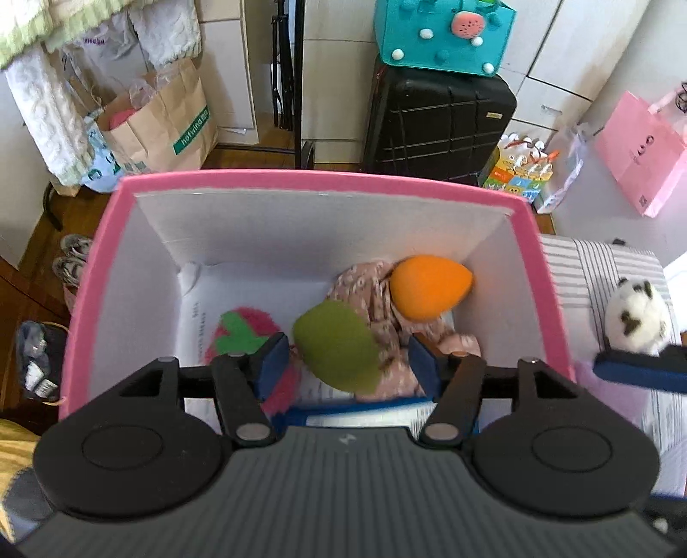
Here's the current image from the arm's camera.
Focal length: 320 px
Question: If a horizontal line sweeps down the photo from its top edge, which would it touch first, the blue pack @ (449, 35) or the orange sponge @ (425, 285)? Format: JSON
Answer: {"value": "the blue pack"}

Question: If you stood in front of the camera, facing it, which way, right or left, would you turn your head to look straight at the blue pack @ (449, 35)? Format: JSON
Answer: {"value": "left"}

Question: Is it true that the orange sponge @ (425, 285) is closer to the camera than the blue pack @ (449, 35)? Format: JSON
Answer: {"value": "yes"}

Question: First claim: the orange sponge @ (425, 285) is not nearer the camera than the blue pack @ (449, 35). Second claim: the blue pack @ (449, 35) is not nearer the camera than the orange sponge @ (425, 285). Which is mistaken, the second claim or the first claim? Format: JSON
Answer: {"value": "the first claim"}

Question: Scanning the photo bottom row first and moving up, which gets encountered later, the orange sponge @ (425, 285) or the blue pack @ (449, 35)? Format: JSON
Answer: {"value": "the blue pack"}

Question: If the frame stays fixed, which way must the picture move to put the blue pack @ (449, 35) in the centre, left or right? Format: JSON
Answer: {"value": "left"}

